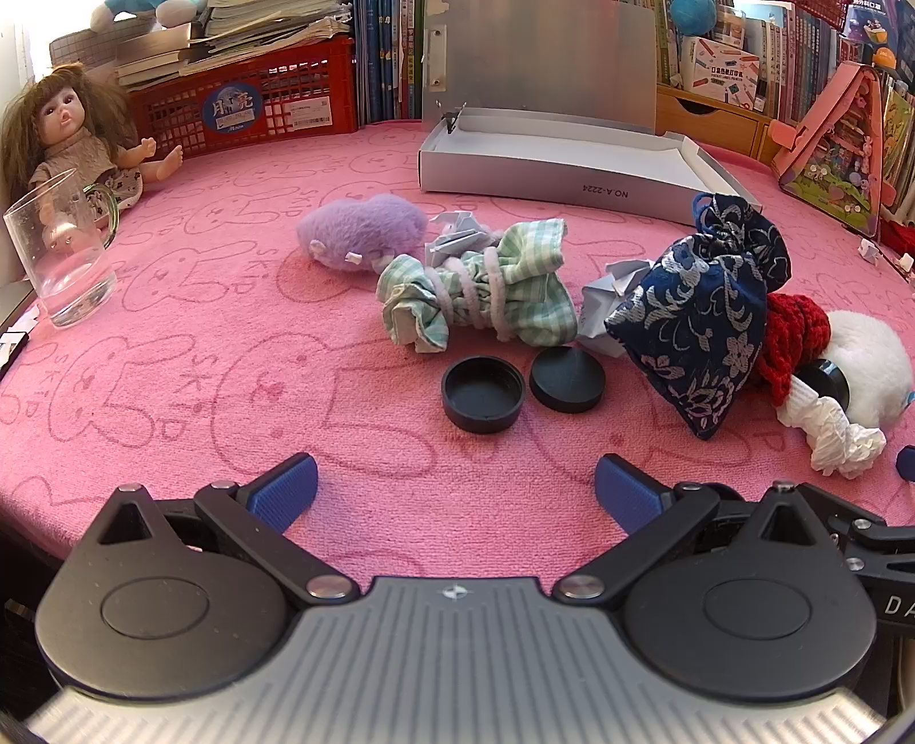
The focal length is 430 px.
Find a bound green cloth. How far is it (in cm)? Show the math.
Position in the image: (525, 303)
Edges: (383, 303), (560, 281)
Apparent size = √((560 - 383)² + (303 - 281)²) = 178 px
Real size ≈ 7.8 cm
Depth = focal length × real size / apparent size = 430 × 7.8 / 178 = 18.8 cm
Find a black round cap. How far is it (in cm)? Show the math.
Position in the image: (567, 378)
Edges: (531, 368), (603, 390)
Apparent size = √((603 - 531)² + (390 - 368)²) = 75 px
Real size ≈ 3.2 cm
Depth = focal length × real size / apparent size = 430 × 3.2 / 75 = 18.3 cm
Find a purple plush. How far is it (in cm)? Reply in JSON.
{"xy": [347, 233], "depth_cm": 21.6}
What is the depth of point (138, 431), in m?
0.157
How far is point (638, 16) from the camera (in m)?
0.393
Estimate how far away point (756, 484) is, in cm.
14.2
